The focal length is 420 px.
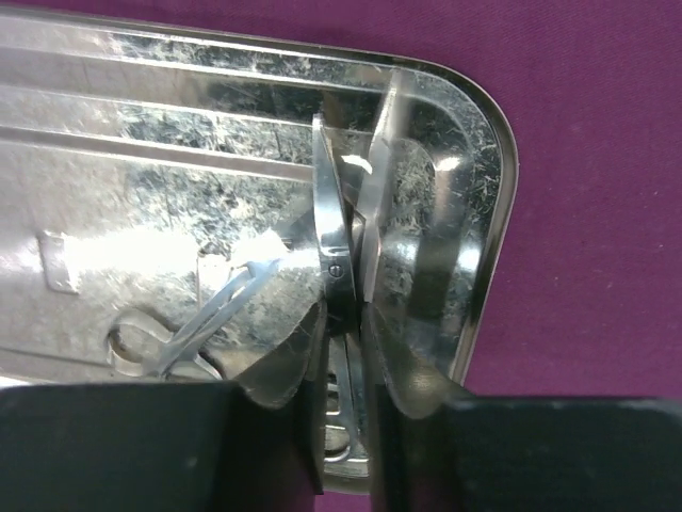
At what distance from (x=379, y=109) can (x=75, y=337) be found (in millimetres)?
147

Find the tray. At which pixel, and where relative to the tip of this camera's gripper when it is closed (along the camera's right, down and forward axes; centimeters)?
(159, 139), offset (-5.9, -5.7, -1.7)

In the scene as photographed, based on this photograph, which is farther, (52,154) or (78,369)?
(78,369)

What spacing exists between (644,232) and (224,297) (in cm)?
14.2

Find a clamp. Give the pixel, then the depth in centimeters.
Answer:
(330, 235), 12.8 centimeters

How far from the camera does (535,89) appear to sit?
0.118 m

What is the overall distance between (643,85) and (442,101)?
0.056 meters

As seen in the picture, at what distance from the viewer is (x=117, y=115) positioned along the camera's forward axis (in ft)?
0.428

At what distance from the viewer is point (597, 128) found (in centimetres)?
12.1

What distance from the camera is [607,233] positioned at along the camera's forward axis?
132 millimetres

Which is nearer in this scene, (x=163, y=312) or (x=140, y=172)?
(x=140, y=172)

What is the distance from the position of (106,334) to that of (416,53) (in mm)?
152

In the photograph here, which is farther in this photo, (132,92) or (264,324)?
(264,324)

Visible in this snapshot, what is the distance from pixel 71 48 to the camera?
0.406 feet

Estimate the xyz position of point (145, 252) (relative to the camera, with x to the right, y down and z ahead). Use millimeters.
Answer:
(-73, -4, 149)

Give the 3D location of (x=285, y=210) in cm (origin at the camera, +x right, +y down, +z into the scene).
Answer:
(-2.1, -1.7, 13.9)

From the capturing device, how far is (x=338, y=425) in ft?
0.548

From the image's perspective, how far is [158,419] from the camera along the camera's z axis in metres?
0.032

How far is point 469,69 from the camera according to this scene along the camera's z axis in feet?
0.387
